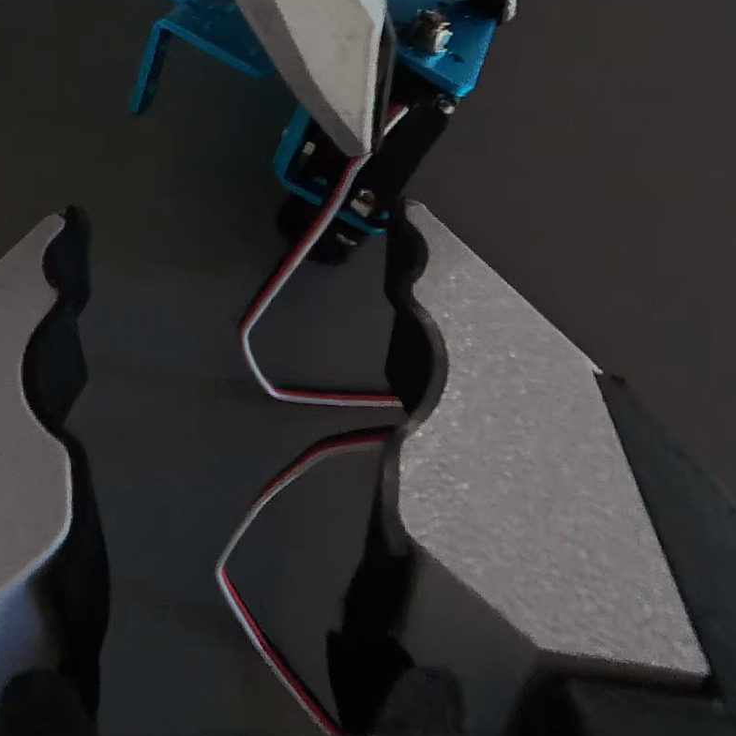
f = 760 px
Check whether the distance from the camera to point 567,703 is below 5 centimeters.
Nope

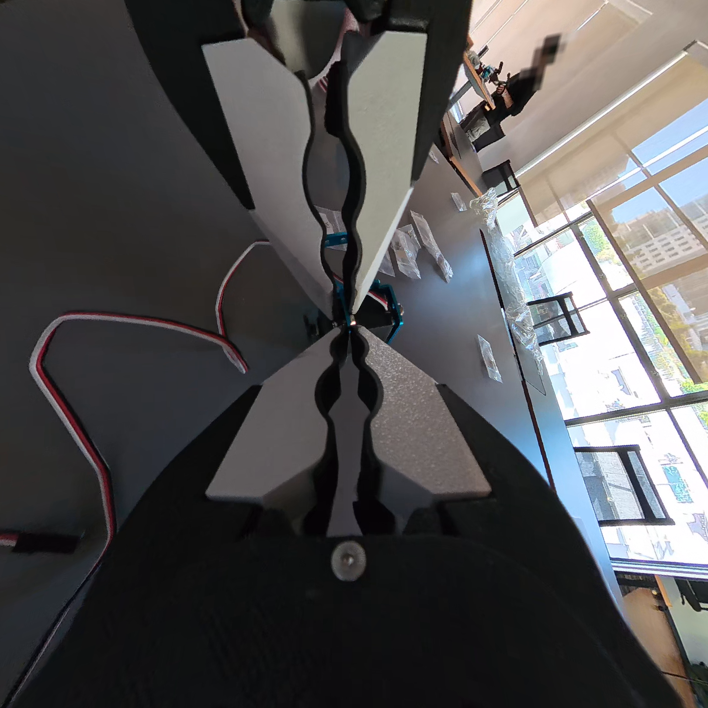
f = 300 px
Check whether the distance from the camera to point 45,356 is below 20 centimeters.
Yep

